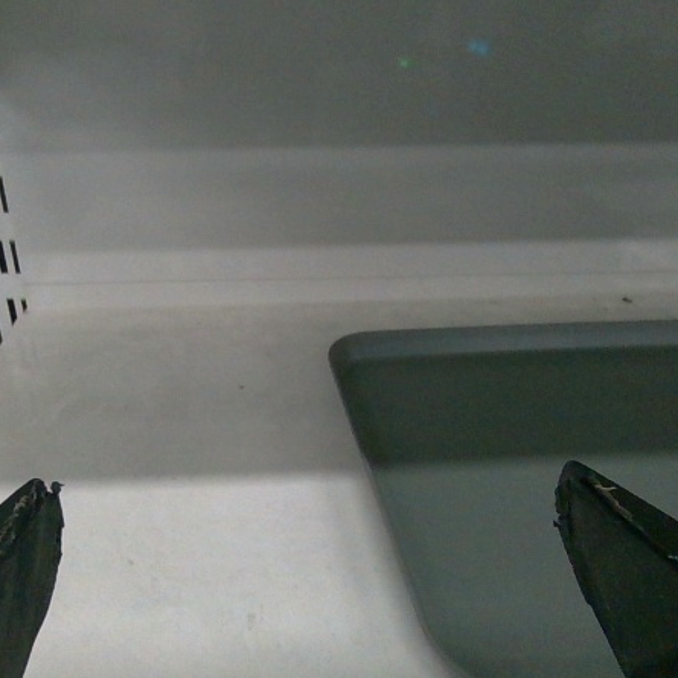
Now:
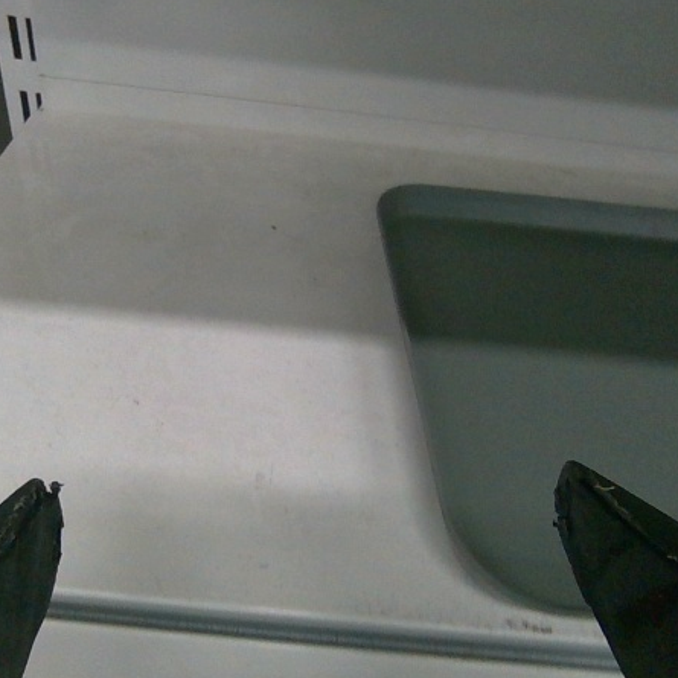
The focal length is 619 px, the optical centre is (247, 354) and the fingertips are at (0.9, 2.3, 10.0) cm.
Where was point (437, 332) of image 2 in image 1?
[397, 459]
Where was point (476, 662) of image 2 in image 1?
out of view
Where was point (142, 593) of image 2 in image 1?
out of view
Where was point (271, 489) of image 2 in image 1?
[263, 627]
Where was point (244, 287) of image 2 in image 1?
[220, 443]
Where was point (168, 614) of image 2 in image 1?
out of view
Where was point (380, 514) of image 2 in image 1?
[367, 636]
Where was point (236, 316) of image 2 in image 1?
[215, 470]
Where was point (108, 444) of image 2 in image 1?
[107, 605]
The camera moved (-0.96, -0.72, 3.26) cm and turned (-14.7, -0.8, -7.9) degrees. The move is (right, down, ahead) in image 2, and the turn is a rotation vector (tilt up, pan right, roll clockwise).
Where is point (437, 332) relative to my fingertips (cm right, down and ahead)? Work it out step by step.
Match in image 1: (397, 459)
Lens distortion: small
Without the rotation = (397, 459) rotated by (14.7, 0.8, 7.9) degrees = (399, 320)
Disparity in x = 399 - 437 = -38 px
Pixels from centre = 399 - 247 = 152 px
Depth = (focal length * move right - pixels from centre * move ahead) / disparity = (619 * (-0.96) - 152 * 3.26) / (-38) = (-594.24 - 495.52) / (-38) = -1089.76 / (-38) = 28.7 cm
Right of the camera = (x - centre x) * depth / focal length = (437 - 247) * 28.7 / 619 = 8.8 cm
Down from the camera = (y - centre y) * depth / focal length = (332 - 354) * 28.7 / 619 = -1.0 cm
Offset = (right, down, depth) - fingertips = (8.8, -1.0, 28.7) - (0.9, 2.3, 10.0) = (7.9, -3.3, 18.7) cm
Between the fingers? no
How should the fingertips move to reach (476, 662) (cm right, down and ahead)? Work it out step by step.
Match in image 1: out of view, so can't triangulate
Depth by eye ~ 19.5 cm
Right of the camera = (x - centre x) * depth / focal length = (476 - 247) * 19.5 / 619 = 7.2 cm
Down from the camera = (y - centre y) * depth / focal length = (662 - 354) * 19.5 / 619 = 9.7 cm
Offset = (right, down, depth) - fingertips = (7.2, 9.7, 19.5) - (0.9, 2.3, 10.0) = (6.3, 7.4, 9.5) cm
Between the fingers? no
